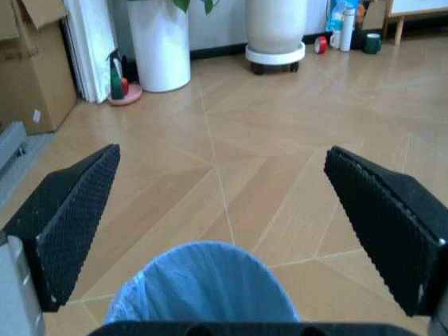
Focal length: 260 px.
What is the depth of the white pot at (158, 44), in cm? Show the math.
True size: about 33.2 cm
Endpoints: (134, 48), (188, 40)
Size in pixels = sqrt((188 - 134)^2 + (48 - 40)^2) = 55 px
Distance = focal length * true size / size in pixels = 260 * 33.2 / 55 = 156.9 cm
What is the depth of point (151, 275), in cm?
42.2
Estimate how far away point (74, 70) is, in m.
1.57
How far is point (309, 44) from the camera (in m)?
2.11
